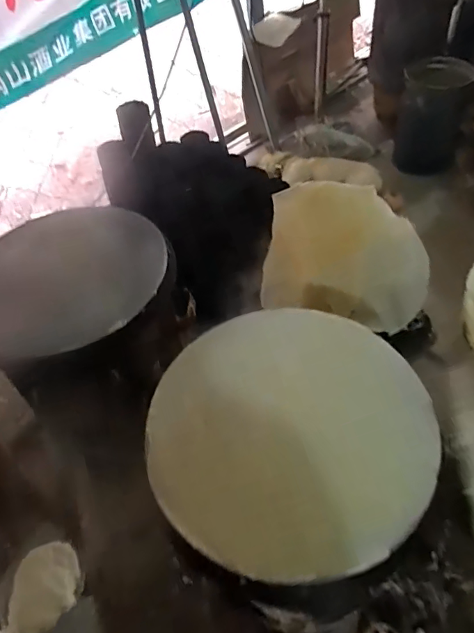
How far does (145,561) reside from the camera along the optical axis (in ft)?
4.34

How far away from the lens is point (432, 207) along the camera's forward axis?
206.9 cm

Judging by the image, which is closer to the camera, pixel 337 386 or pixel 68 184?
pixel 337 386

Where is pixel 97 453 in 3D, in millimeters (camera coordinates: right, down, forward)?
(-297, 287, 1014)

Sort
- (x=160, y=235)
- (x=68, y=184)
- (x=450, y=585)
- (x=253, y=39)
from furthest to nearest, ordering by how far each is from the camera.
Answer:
1. (x=68, y=184)
2. (x=253, y=39)
3. (x=450, y=585)
4. (x=160, y=235)

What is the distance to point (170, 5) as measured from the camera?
2.09 metres

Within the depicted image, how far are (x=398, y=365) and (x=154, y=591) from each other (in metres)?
0.98

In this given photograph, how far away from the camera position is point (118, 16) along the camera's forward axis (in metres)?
1.95

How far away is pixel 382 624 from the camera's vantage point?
3.672ft

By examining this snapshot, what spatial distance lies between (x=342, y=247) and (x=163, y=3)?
5.627ft

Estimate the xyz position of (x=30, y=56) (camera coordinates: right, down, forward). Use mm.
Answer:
(-811, -1020, 1747)

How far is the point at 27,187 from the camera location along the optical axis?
8.292 feet

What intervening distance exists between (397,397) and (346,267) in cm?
48.9

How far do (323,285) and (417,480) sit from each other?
1.821 ft

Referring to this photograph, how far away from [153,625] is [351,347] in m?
0.97

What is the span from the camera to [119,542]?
1.34m

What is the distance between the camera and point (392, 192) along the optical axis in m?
2.13

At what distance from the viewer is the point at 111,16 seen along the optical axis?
1946mm

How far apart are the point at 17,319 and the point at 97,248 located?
0.22 metres

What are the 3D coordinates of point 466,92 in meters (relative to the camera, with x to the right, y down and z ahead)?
(1.038, -1.013, 2.061)

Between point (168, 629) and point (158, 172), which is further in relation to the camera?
point (158, 172)

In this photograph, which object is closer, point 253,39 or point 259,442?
point 259,442

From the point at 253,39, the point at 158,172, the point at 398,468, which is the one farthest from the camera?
the point at 253,39
